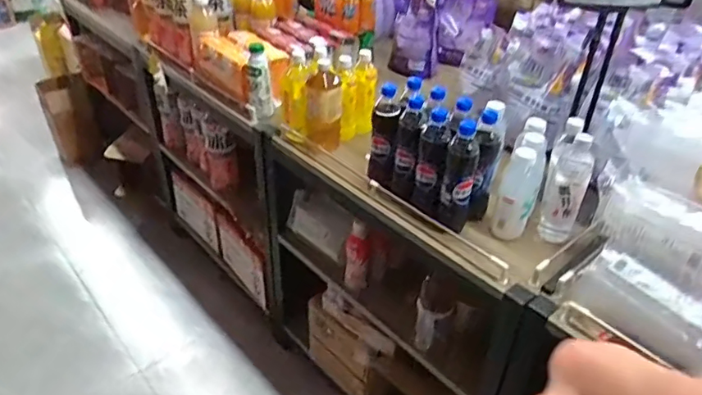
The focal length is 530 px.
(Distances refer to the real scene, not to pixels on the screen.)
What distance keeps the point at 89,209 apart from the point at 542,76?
226.1 cm

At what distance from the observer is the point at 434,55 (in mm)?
1642

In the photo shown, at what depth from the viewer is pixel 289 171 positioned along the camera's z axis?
138.3 centimetres

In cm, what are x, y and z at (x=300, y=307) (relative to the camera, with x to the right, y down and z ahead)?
(-15.7, 34.2, 163.9)

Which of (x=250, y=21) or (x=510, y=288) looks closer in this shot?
(x=510, y=288)

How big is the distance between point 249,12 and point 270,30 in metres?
0.164

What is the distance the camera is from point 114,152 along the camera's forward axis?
2.313m

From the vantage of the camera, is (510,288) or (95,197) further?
(95,197)

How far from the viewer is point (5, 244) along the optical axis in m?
2.217

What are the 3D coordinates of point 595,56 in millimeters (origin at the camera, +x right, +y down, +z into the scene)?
(510, -293, 1101)

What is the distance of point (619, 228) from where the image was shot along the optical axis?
847 millimetres

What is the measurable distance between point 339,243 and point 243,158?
42.0 cm

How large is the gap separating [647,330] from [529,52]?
687 mm

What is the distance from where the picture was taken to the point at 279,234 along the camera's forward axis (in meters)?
1.542

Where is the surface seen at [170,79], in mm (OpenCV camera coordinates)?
(-594, -389, 1734)

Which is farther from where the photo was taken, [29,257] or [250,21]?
[29,257]

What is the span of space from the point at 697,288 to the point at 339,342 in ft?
2.985

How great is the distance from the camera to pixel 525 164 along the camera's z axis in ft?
3.200

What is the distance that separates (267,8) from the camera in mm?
1699

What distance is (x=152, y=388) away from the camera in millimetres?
1767

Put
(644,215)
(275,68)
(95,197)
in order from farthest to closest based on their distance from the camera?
(95,197) > (275,68) > (644,215)

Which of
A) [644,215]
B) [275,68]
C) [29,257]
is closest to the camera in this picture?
[644,215]

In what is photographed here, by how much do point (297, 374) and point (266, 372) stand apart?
0.504 feet
